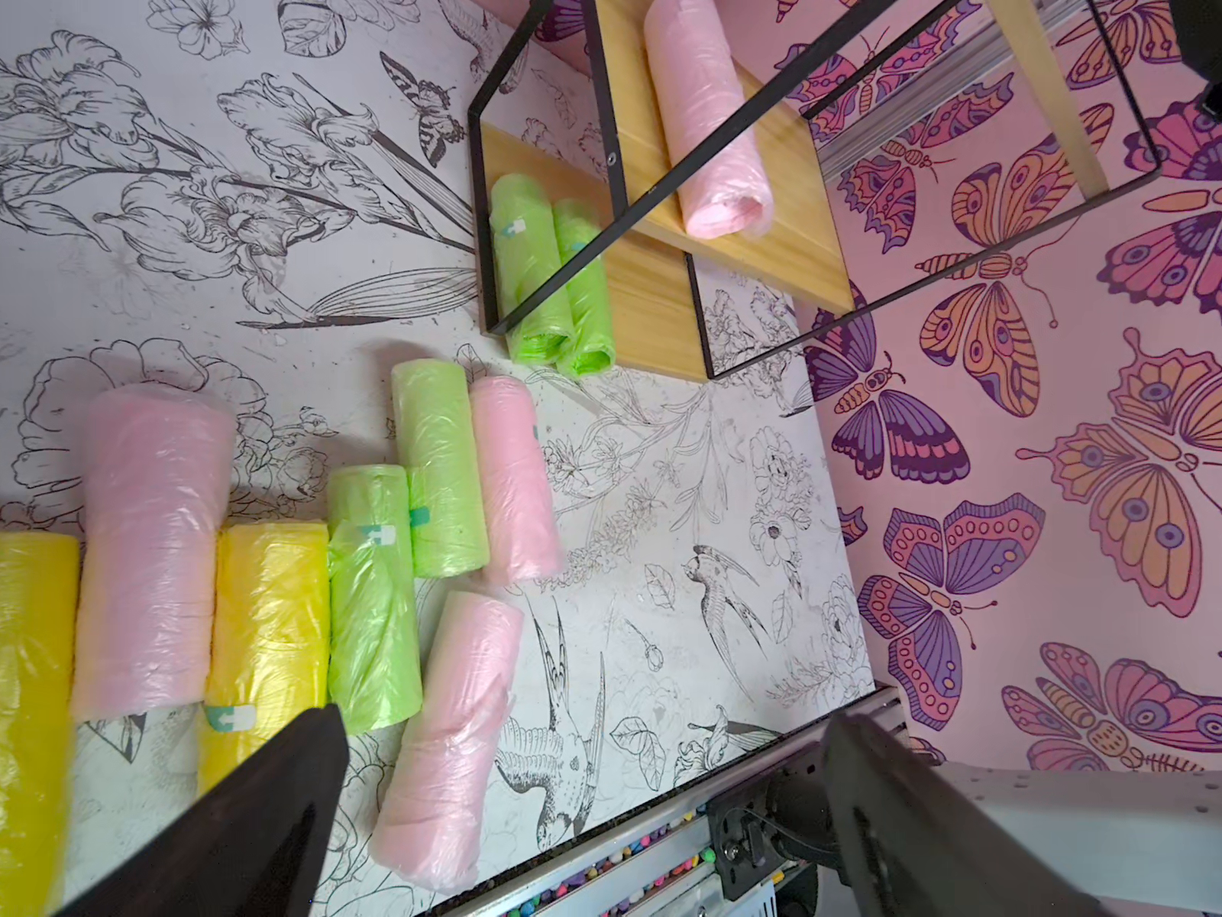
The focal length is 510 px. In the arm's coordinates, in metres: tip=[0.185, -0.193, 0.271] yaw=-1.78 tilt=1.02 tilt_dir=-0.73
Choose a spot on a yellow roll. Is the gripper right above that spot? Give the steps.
Yellow roll: pixel (269, 641)
Going straight down, the gripper lands at: (309, 691)
Error right in the image ~ -0.022 m
Error up in the image ~ 0.021 m
Image right, in the arm's axes = (cos(yaw), sin(yaw)) = (cos(-1.78), sin(-1.78)) = (-0.208, -0.978)
Image up, in the arm's axes = (-sin(yaw), cos(yaw)) = (0.978, -0.208)
Move = error right * image right + error up * image up = -0.022 * (-0.208, -0.978) + 0.021 * (0.978, -0.208) = (0.025, 0.017) m
New position = tip + move = (0.185, -0.193) + (0.025, 0.017) = (0.210, -0.176) m
Length of the move = sqrt(0.025**2 + 0.017**2) = 0.030 m
Lined up (within 0.02 m)? 0.030 >= 0.02, so no
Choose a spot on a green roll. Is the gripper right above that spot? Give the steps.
Green roll: pixel (431, 396)
Going straight down, the gripper lands at: (309, 691)
Error right in the image ~ 0.044 m
Error up in the image ~ 0.165 m
Image right, in the arm's axes = (cos(yaw), sin(yaw)) = (cos(-1.78), sin(-1.78)) = (-0.208, -0.978)
Image up, in the arm's axes = (-sin(yaw), cos(yaw)) = (0.978, -0.208)
Move = error right * image right + error up * image up = 0.044 * (-0.208, -0.978) + 0.165 * (0.978, -0.208) = (0.152, -0.077) m
New position = tip + move = (0.185, -0.193) + (0.152, -0.077) = (0.337, -0.270) m
Length of the move = sqrt(0.152**2 + (-0.077)**2) = 0.170 m
Lined up (within 0.02 m)? 0.170 >= 0.02, so no
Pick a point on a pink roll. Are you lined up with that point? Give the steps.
Pink roll: pixel (156, 434)
Going straight down, the gripper lands at: (309, 691)
Error right in the image ~ -0.084 m
Error up in the image ~ 0.106 m
Image right, in the arm's axes = (cos(yaw), sin(yaw)) = (cos(-1.78), sin(-1.78)) = (-0.208, -0.978)
Image up, in the arm's axes = (-sin(yaw), cos(yaw)) = (0.978, -0.208)
Move = error right * image right + error up * image up = -0.084 * (-0.208, -0.978) + 0.106 * (0.978, -0.208) = (0.121, 0.060) m
New position = tip + move = (0.185, -0.193) + (0.121, 0.060) = (0.306, -0.133) m
Length of the move = sqrt(0.121**2 + 0.060**2) = 0.135 m
Lined up (within 0.02 m)? 0.135 >= 0.02, so no
